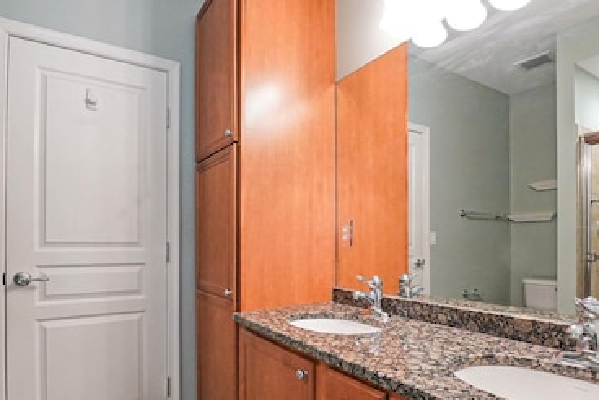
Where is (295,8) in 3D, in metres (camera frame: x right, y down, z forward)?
(-0.01, -0.92, 2.00)

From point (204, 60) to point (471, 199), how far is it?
1.59 metres

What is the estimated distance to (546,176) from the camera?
1.17 metres

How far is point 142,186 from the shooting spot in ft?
6.98

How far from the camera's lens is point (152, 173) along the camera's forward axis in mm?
2158

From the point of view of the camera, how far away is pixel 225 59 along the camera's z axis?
6.33ft

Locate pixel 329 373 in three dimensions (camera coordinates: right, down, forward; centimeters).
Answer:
(9, 50, 103)

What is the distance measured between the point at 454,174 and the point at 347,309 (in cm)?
77

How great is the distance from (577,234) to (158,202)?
1.92 m

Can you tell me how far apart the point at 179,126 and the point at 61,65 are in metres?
0.60

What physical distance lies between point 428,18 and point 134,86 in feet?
5.00

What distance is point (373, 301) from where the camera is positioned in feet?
5.16

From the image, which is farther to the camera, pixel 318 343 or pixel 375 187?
pixel 375 187

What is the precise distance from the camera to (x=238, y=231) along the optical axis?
1702mm

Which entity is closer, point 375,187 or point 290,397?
point 290,397

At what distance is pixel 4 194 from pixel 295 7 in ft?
5.35

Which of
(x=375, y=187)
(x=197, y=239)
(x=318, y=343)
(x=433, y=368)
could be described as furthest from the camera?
(x=197, y=239)

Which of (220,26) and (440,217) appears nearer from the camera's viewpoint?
(440,217)

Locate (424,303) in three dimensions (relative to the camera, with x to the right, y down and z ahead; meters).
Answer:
(0.49, 0.41, 1.44)

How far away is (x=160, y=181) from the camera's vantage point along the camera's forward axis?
217 cm

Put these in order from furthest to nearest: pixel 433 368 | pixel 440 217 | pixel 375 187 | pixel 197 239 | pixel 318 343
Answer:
pixel 197 239 > pixel 375 187 > pixel 440 217 > pixel 318 343 > pixel 433 368

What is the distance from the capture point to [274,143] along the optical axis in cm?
184

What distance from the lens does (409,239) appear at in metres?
1.61
